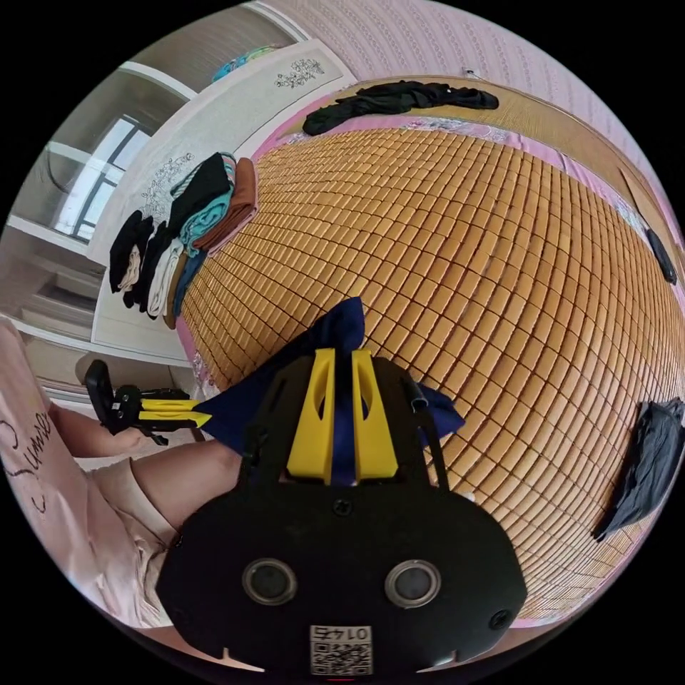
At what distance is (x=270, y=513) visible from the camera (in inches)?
1.61

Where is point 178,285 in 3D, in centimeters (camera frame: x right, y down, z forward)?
(-59.8, -23.3, 55.8)

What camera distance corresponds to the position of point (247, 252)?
1.455 ft

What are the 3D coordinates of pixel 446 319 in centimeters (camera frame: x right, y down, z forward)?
(13.1, -3.8, 23.2)

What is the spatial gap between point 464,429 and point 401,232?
295mm

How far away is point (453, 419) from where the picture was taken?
0.197 metres

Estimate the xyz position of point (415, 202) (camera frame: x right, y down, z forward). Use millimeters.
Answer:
(123, -250, 273)

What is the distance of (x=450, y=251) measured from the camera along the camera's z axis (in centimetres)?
24.0

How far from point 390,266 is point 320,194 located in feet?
0.895

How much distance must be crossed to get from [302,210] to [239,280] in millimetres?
220

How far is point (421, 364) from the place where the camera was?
23.8cm

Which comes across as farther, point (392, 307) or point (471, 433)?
point (392, 307)

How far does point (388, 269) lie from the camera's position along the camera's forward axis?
276 mm

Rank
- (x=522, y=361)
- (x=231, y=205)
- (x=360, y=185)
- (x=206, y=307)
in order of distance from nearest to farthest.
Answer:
(x=522, y=361) < (x=360, y=185) < (x=231, y=205) < (x=206, y=307)

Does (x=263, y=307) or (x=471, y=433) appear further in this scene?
(x=263, y=307)

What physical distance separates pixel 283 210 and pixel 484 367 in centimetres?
52.5

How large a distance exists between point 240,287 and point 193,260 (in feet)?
1.111

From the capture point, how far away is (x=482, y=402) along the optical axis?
198mm

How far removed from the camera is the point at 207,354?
1.451 ft

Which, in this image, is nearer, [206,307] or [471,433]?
[471,433]

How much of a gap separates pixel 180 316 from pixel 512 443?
94.8 cm

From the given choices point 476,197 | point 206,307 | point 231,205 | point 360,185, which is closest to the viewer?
point 476,197

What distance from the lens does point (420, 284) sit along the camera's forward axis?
0.255 meters
